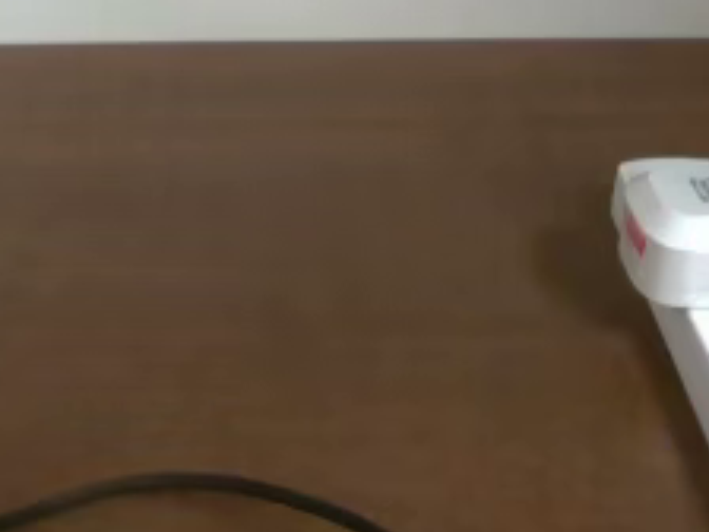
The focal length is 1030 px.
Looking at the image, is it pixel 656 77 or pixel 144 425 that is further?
pixel 656 77

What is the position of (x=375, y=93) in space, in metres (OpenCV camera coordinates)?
(0.010, -0.095, 0.561)

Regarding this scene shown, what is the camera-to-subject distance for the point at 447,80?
57.9 cm

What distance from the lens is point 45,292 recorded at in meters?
0.41

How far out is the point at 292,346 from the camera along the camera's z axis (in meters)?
0.39

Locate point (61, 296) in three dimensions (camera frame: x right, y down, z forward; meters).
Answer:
(-0.118, 0.012, 0.405)

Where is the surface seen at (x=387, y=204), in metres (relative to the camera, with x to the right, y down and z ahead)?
(0.014, -0.029, 0.469)

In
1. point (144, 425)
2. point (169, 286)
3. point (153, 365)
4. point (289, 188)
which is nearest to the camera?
point (144, 425)

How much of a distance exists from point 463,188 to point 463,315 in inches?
3.68

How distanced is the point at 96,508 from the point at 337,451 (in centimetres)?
7.9

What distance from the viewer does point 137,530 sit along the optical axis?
0.31m

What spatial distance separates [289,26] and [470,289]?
0.26m

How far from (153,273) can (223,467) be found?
0.361 feet

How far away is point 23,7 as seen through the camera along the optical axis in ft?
1.96

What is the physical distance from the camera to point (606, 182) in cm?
49.0

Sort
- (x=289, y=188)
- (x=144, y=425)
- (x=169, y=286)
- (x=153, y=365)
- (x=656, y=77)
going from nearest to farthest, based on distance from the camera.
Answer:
(x=144, y=425), (x=153, y=365), (x=169, y=286), (x=289, y=188), (x=656, y=77)

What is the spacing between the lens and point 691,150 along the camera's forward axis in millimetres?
519

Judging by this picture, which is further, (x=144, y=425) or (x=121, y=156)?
(x=121, y=156)

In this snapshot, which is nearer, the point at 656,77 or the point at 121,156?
the point at 121,156

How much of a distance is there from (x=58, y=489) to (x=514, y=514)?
141 millimetres

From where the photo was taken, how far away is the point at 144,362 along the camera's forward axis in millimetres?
375

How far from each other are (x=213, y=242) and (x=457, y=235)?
4.12 inches

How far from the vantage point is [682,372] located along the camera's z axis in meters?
0.37
